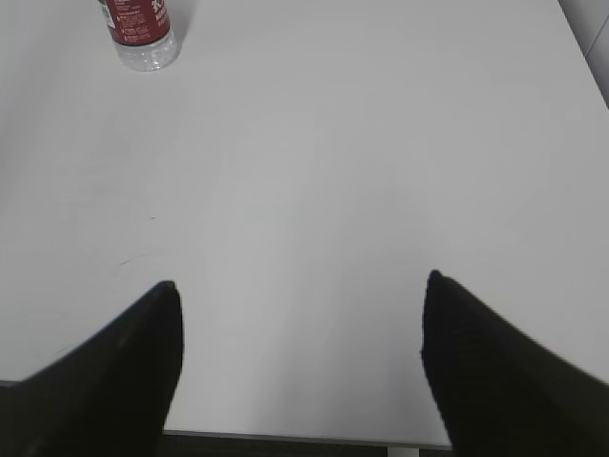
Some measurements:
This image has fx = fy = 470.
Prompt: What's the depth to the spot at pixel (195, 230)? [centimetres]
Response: 39.6 centimetres

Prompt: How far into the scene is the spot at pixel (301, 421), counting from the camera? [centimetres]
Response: 31.3 centimetres

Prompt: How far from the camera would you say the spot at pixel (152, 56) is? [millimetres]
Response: 495 millimetres

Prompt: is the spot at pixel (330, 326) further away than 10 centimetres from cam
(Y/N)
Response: Y

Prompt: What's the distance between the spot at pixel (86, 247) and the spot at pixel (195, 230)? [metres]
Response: 0.087 metres

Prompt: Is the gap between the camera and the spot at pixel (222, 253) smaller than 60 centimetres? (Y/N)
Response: Y

